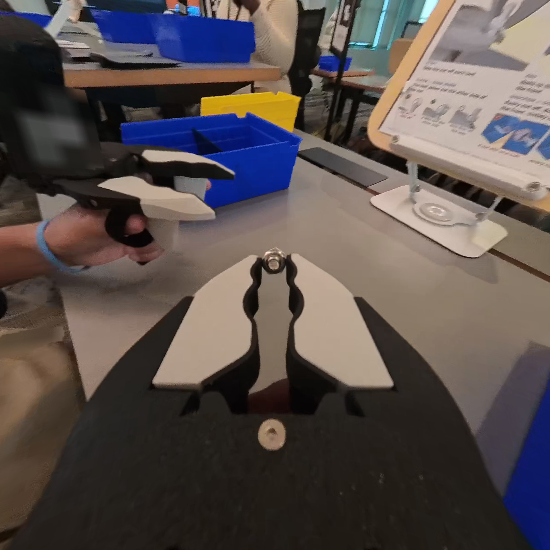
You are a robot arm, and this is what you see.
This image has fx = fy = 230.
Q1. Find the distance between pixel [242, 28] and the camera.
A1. 775 mm.

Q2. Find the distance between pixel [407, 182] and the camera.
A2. 578 mm.

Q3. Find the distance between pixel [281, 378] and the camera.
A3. 235 mm.

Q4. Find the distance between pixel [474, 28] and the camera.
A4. 322 mm.

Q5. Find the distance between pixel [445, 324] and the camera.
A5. 294 mm.

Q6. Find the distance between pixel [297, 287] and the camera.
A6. 100 mm.

